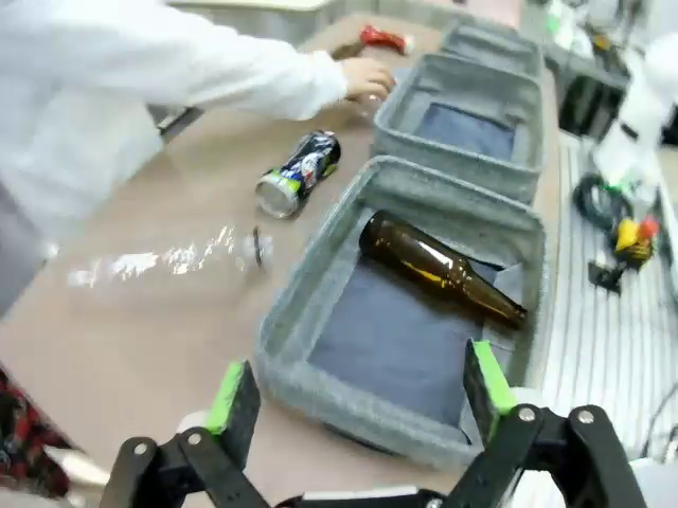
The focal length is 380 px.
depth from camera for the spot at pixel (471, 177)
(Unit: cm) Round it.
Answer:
about 44 cm
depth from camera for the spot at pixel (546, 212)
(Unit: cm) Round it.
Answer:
about 52 cm
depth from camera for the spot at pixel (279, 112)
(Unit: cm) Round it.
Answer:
about 48 cm
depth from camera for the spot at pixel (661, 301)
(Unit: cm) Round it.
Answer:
about 60 cm
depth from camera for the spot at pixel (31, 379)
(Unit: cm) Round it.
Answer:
about 31 cm
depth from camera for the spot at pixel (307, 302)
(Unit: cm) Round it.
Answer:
about 38 cm
